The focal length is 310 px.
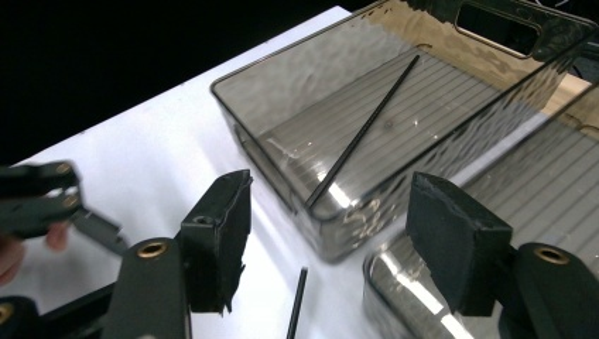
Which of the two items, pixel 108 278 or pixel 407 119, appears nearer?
pixel 108 278

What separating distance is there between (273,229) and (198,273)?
0.179 metres

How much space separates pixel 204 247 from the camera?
0.226 feet

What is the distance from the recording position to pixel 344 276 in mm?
218

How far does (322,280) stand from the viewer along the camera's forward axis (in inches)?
8.61

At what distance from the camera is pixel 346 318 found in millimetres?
202

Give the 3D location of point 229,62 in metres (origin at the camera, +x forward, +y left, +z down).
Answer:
(0.397, 0.090, -0.138)

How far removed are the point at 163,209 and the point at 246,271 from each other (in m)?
0.102

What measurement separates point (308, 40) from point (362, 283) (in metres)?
0.207

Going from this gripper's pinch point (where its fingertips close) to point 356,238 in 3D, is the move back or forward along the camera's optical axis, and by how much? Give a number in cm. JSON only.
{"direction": "forward", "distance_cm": 9.9}

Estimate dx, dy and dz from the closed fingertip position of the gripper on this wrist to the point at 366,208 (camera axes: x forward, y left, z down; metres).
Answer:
(0.066, -0.030, 0.016)

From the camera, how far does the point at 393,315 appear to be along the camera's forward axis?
0.132m

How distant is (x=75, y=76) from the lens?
440 mm

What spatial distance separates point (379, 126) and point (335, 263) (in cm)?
14.0

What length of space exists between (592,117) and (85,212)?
0.386 meters

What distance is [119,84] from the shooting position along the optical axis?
47.8 cm

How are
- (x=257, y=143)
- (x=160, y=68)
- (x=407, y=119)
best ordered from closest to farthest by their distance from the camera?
(x=257, y=143)
(x=407, y=119)
(x=160, y=68)

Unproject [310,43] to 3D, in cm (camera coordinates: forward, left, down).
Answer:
(27.6, -1.0, -11.4)

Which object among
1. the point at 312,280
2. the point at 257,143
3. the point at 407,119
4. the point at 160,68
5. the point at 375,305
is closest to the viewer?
the point at 375,305

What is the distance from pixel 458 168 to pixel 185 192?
0.236 metres

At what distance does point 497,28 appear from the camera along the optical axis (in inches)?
11.20

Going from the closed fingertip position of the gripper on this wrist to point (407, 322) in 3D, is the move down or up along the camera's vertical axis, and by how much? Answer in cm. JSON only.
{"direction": "down", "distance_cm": 5.8}

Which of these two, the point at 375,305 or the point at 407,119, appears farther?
the point at 407,119

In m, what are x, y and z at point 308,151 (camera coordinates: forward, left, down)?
(0.289, -0.009, -0.017)

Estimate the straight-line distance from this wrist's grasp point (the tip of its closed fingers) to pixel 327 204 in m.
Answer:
0.143

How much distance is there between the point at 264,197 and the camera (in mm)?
268

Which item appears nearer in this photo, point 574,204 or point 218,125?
point 574,204
